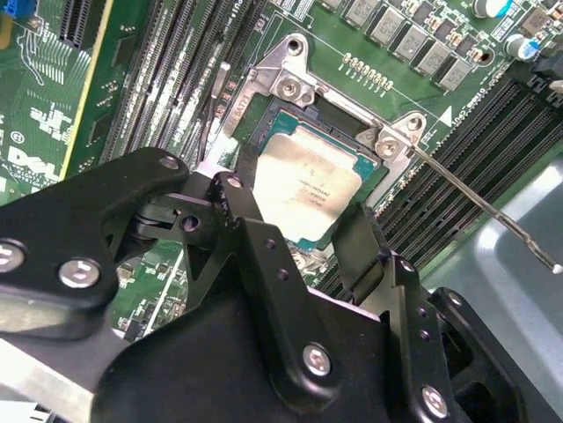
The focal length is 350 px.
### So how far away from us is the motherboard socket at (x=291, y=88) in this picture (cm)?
13.2cm

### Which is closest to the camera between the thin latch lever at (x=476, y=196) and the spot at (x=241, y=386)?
the spot at (x=241, y=386)

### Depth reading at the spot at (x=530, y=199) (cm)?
15.7cm

